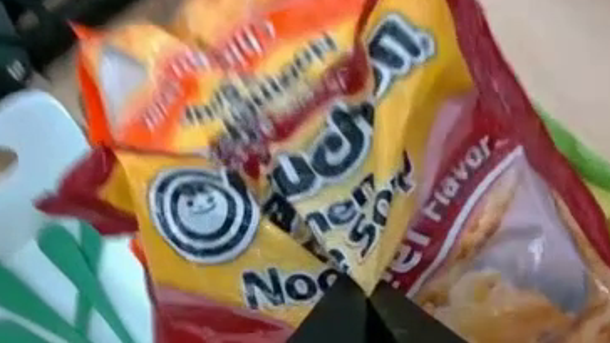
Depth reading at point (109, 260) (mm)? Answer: 284mm
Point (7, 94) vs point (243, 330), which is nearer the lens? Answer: Point (243, 330)
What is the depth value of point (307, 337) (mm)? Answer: 76mm
